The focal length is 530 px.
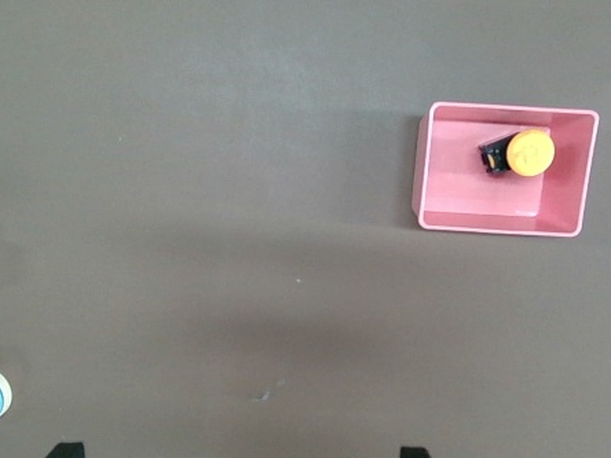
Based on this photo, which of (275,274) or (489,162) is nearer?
(489,162)

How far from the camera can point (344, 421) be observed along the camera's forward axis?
22.77 inches

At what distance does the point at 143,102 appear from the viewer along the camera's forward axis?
0.53 meters

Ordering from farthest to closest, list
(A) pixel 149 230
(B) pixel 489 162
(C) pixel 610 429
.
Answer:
(C) pixel 610 429 > (A) pixel 149 230 > (B) pixel 489 162

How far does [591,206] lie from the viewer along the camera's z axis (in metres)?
0.55

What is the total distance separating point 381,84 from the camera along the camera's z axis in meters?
0.53

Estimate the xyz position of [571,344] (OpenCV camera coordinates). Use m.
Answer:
(0.283, 0.124, 0.568)

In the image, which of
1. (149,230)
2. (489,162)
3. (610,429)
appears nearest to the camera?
(489,162)

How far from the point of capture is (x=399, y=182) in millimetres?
543

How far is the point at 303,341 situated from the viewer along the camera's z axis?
56.5 centimetres

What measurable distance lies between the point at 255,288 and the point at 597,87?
1.277 ft

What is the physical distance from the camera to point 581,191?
0.48m

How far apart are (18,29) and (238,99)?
22.4cm

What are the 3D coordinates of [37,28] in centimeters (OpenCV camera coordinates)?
(-26.0, -19.5, 51.7)

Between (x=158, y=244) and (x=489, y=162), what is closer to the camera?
(x=489, y=162)

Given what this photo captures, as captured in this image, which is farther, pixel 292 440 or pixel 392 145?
pixel 292 440

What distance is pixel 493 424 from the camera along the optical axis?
0.58 meters

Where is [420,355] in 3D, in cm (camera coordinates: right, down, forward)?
(12.3, 13.6, 56.8)

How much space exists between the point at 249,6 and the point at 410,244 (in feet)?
0.92

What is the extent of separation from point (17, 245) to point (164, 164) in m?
0.18

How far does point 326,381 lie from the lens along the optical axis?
572 mm

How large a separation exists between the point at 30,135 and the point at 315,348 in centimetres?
36.6

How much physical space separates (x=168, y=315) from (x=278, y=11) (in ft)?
1.06
